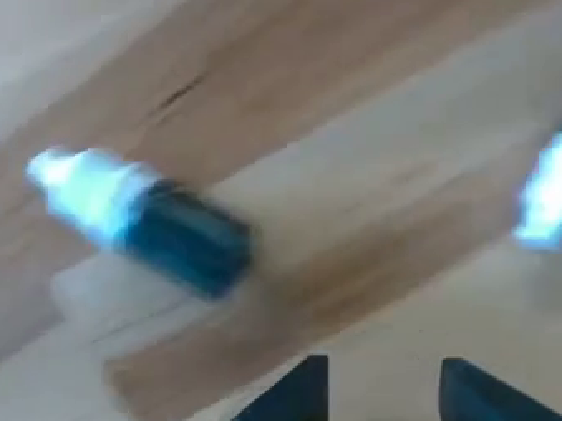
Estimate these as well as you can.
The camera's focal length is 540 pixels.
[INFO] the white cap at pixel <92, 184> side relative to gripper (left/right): left
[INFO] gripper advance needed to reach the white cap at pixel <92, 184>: 1.2 cm
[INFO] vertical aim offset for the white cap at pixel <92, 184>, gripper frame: 3.9 cm up
